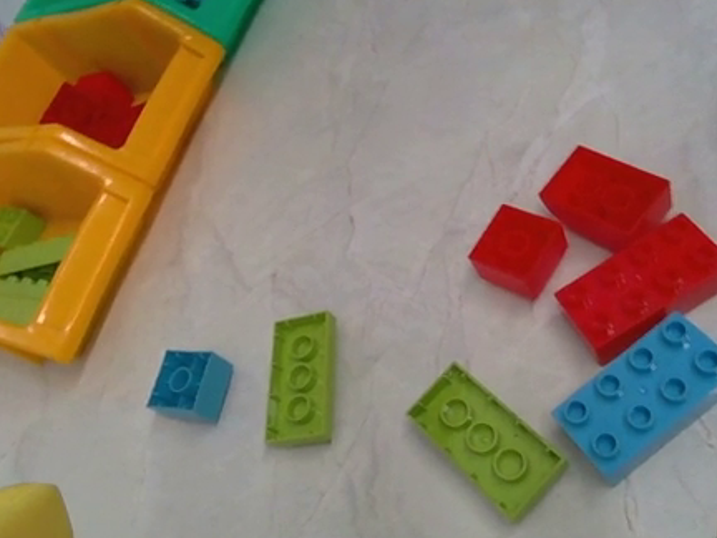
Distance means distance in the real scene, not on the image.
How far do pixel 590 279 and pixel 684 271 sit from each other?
3.6cm

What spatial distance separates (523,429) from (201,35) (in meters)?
0.349

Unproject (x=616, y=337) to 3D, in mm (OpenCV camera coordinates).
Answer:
(102, 27, 251)

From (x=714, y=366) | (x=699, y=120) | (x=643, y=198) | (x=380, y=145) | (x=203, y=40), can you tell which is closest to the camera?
(x=714, y=366)

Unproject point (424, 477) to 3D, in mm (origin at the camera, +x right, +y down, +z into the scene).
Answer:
(28, 89, 276)

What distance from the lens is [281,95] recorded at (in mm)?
456

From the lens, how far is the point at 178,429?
0.348 metres

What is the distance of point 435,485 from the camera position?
272 mm

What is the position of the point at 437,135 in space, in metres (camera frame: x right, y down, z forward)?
(0.045, -0.077, 0.373)

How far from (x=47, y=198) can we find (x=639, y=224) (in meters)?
0.387

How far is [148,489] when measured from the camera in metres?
0.337

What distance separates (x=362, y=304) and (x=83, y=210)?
23.6 cm

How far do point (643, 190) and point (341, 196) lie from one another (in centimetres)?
17.0

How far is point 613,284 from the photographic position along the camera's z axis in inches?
10.30

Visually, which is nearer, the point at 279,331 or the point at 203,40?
the point at 279,331

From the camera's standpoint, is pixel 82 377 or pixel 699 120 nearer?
pixel 699 120

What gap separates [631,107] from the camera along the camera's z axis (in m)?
0.324

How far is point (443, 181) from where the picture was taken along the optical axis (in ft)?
1.157

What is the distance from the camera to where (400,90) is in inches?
15.92

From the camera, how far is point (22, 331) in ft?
1.208

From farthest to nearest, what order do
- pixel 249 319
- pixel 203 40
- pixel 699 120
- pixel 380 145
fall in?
pixel 203 40, pixel 380 145, pixel 249 319, pixel 699 120

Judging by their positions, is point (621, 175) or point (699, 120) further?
point (699, 120)

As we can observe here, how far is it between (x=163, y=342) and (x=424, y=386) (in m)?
0.168
